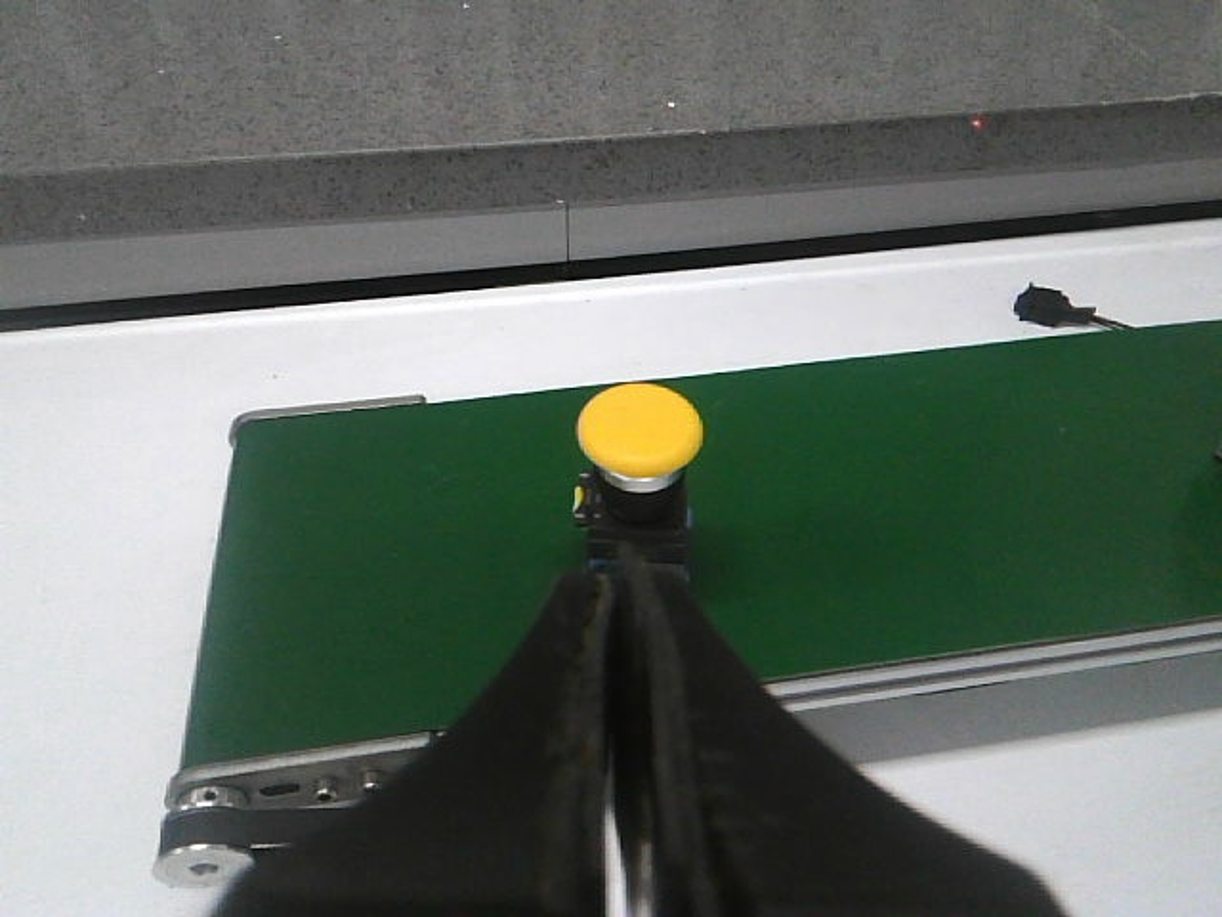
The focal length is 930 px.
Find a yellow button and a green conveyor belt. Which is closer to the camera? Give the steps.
Yellow button: at (638, 428), depth ≈ 29.5 cm
Green conveyor belt: at (999, 495), depth ≈ 36.2 cm
Comparison: 29.5 < 36.2
Closer: yellow button
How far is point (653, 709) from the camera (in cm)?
8.9
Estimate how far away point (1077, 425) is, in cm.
38.8
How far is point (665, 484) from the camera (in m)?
0.299
